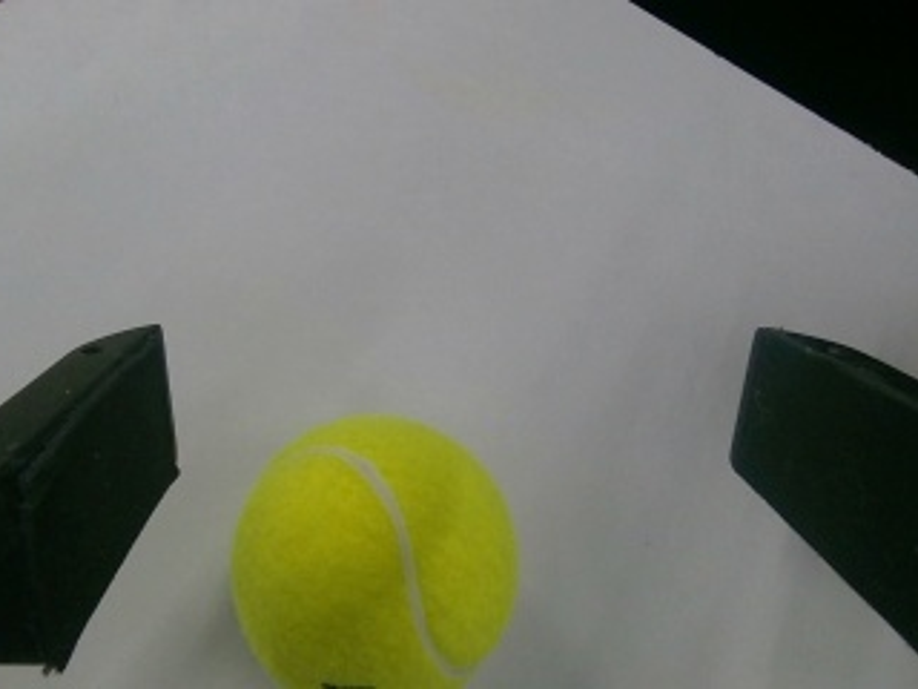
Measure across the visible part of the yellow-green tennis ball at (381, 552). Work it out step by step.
Physical size ≈ 6.0 cm
Opposite edges: (233, 552), (514, 552)
Size in pixels = 514 - 233 = 281 px
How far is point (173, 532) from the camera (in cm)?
17.2
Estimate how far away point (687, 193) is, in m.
0.28
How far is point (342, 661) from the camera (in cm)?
11.9
